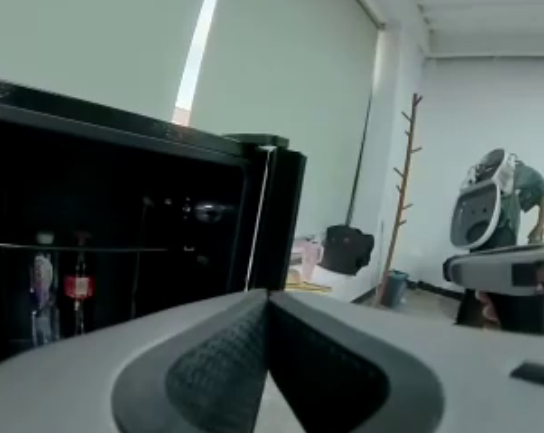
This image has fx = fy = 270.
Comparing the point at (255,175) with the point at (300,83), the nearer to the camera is the point at (255,175).
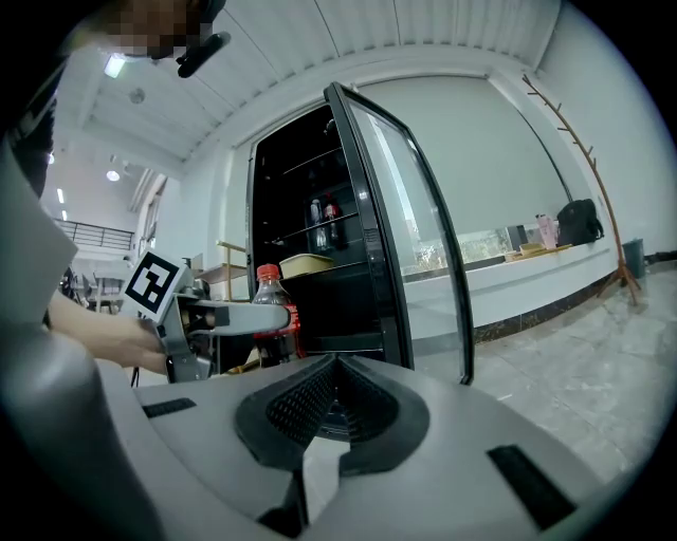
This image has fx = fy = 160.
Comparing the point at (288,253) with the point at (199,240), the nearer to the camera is the point at (288,253).
